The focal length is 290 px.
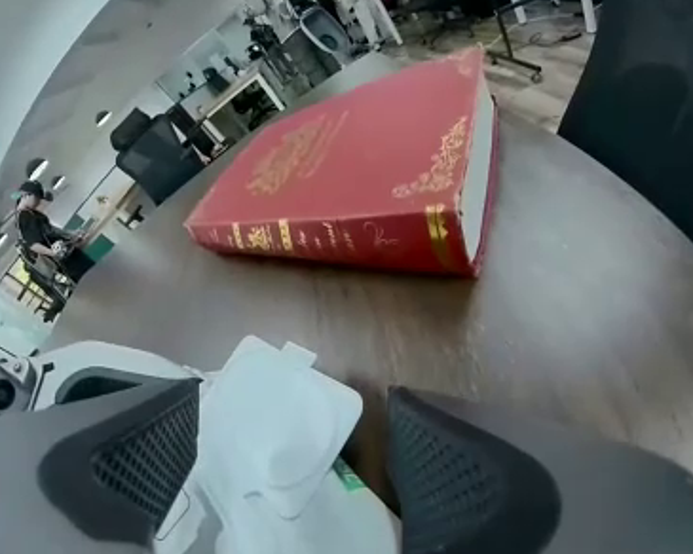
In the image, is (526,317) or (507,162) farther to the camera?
(507,162)

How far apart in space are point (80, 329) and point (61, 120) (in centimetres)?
478.8

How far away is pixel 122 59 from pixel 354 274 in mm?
4838

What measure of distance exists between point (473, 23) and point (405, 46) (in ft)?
2.740

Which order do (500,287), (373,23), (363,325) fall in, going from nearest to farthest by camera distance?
(500,287) < (363,325) < (373,23)

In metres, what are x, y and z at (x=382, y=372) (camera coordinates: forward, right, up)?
(0.139, 0.018, -0.047)

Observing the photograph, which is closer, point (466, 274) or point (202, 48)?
point (466, 274)

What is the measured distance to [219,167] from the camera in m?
0.545

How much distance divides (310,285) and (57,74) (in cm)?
493.0

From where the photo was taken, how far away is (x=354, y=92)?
24.5cm

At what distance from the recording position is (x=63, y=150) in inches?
111.96

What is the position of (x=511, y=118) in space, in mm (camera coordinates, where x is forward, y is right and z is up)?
(194, 132, 118)

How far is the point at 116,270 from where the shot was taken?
1.787 ft

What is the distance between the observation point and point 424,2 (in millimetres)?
2349

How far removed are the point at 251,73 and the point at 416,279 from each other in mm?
3134

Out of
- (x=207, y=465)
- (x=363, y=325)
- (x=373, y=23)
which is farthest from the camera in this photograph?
(x=373, y=23)

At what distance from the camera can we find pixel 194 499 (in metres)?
0.098

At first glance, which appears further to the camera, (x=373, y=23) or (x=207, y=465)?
(x=373, y=23)

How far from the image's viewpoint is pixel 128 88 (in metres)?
2.840

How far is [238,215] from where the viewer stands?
0.220m

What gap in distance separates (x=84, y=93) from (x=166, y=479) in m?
5.117

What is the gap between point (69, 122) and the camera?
2.645 m

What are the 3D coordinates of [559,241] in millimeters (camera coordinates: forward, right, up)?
(130, 106, 15)
